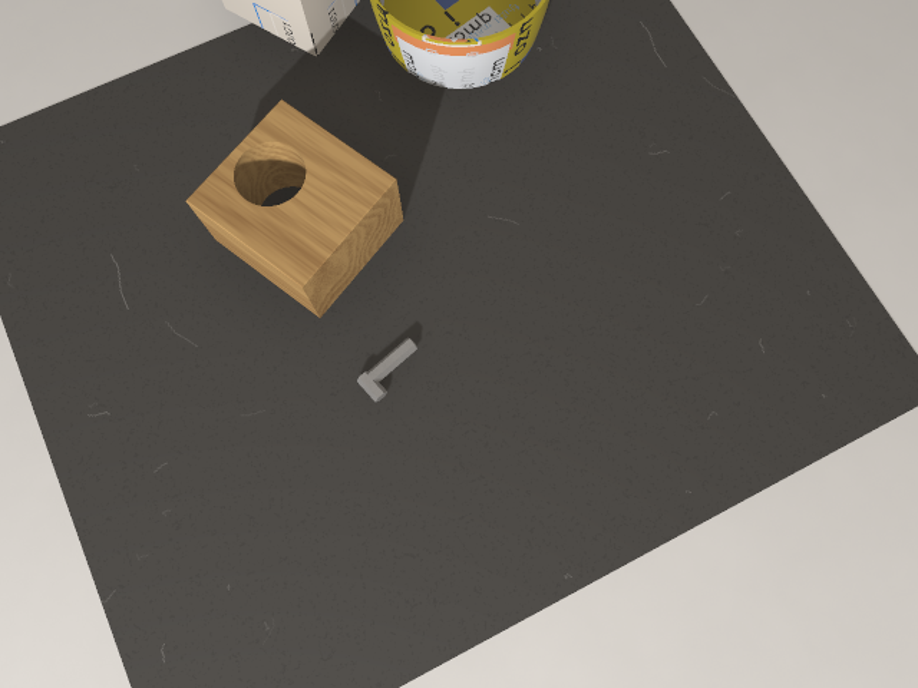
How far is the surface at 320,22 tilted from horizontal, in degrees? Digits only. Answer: 90
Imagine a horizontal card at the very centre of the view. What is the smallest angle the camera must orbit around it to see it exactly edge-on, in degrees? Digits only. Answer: 74
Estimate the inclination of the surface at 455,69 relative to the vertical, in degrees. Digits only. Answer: 8
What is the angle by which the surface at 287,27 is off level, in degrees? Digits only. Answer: 90
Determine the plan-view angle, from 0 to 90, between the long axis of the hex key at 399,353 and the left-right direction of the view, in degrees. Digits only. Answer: 42
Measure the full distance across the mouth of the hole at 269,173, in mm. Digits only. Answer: 39
